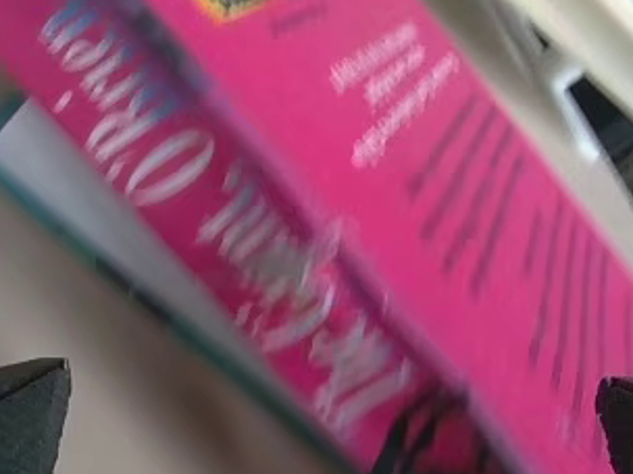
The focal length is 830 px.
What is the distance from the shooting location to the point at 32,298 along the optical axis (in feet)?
0.505

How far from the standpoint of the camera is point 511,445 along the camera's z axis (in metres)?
0.135

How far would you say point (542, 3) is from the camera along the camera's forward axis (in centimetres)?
49.2

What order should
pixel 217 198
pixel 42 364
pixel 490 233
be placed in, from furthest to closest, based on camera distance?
pixel 490 233
pixel 217 198
pixel 42 364

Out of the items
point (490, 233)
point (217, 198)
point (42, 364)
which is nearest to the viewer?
point (42, 364)

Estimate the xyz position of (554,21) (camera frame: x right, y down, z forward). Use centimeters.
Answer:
(13.7, -12.4, 50.5)

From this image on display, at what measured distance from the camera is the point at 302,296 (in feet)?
0.448

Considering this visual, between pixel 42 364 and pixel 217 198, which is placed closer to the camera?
pixel 42 364

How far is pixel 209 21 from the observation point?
138 millimetres

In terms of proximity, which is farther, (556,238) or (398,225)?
(556,238)

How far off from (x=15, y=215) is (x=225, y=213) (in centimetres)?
5.3

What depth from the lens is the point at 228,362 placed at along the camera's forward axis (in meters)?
0.179

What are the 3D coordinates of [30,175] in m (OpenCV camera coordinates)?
(-0.057, -0.012, 0.163)

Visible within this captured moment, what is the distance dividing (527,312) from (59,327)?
95mm

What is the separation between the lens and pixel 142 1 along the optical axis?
0.128 meters

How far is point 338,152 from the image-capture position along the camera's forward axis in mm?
145

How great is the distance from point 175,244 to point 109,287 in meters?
0.037

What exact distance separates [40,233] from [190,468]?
57 mm

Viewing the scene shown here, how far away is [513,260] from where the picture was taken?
183 mm

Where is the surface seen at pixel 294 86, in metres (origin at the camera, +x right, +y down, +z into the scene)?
(-0.004, -0.026, 0.146)

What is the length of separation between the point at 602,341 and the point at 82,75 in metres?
0.135

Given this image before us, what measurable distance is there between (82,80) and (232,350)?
2.73 inches

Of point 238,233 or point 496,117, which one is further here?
point 496,117
